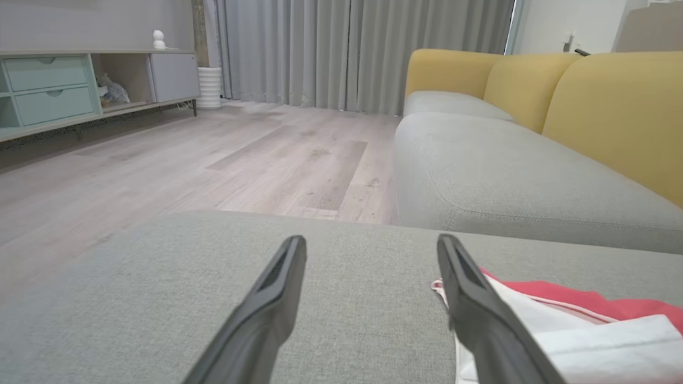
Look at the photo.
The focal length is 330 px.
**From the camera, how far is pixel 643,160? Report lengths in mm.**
around 805mm

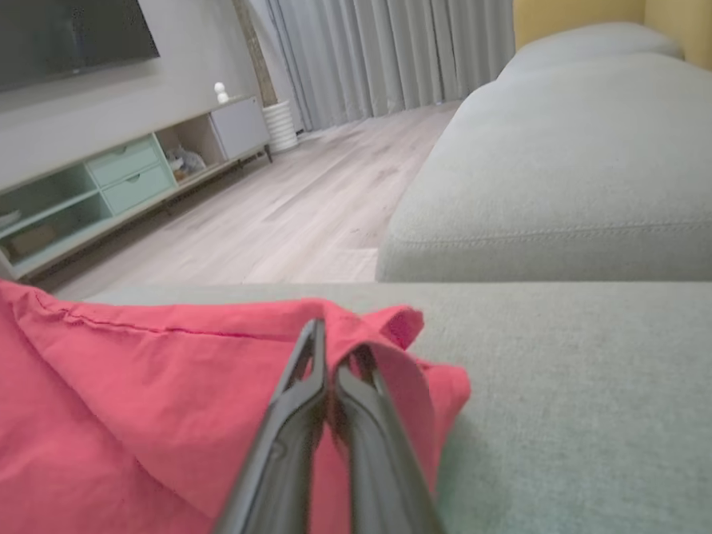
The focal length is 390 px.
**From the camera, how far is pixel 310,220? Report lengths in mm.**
around 1665mm

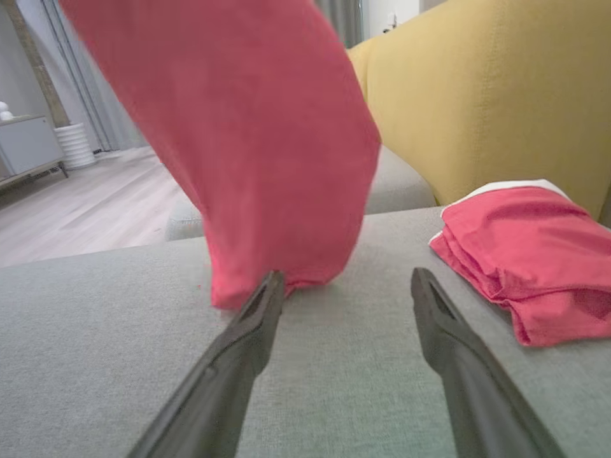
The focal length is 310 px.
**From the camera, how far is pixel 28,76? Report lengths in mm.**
around 2884mm

